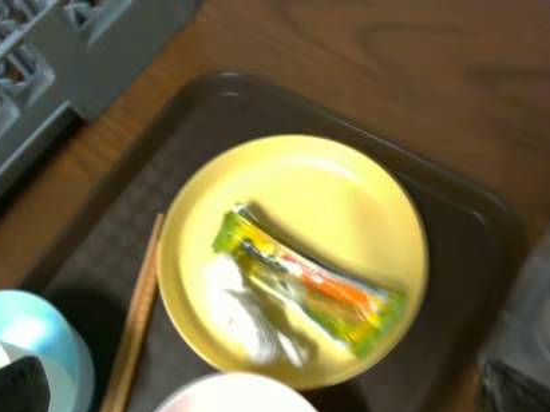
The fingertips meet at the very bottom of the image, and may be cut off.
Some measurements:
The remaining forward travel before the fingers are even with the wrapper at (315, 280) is 19cm.
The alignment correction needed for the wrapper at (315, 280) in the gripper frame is 4cm right and 8cm down.
